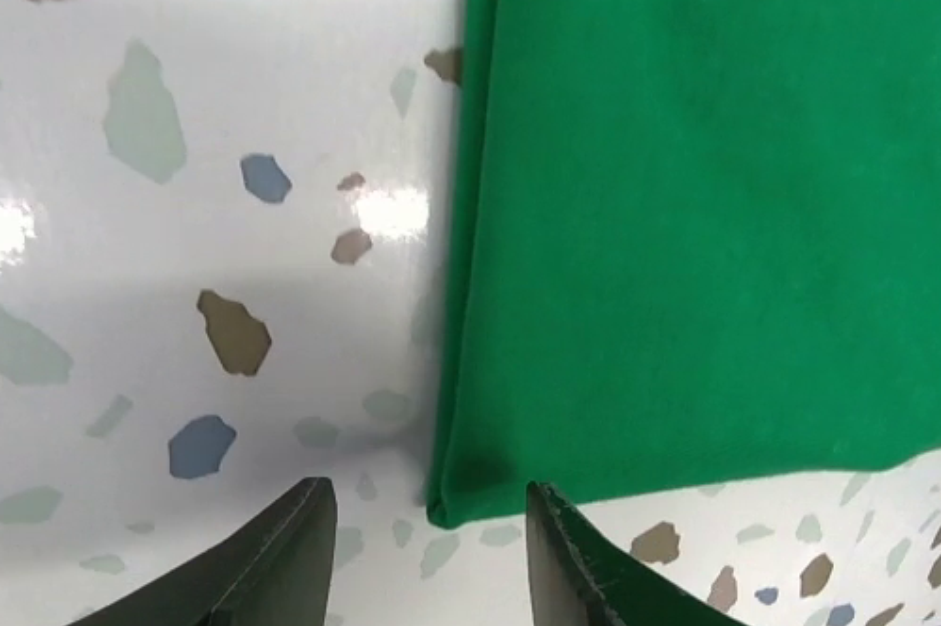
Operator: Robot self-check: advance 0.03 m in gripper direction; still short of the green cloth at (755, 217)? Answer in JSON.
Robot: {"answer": true}
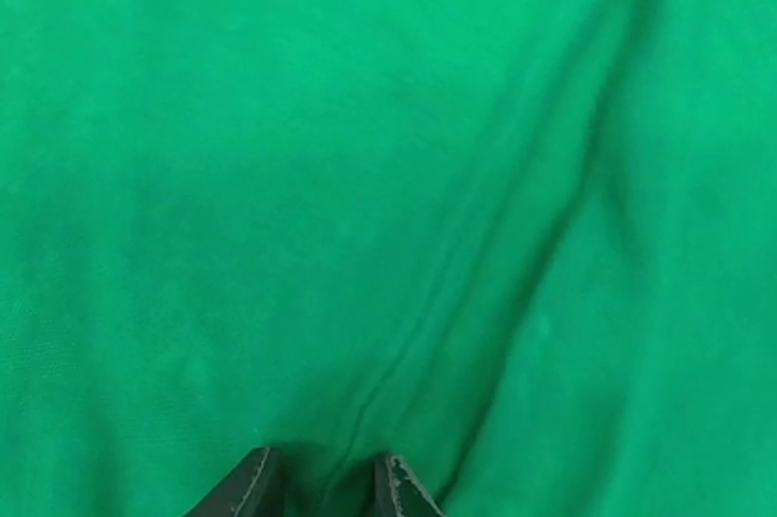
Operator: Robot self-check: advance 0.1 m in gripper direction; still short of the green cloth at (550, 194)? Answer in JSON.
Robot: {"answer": false}
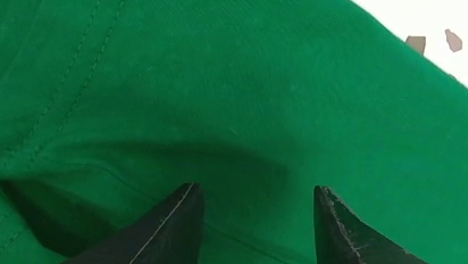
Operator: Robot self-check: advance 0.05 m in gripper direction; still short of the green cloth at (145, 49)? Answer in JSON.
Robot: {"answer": false}
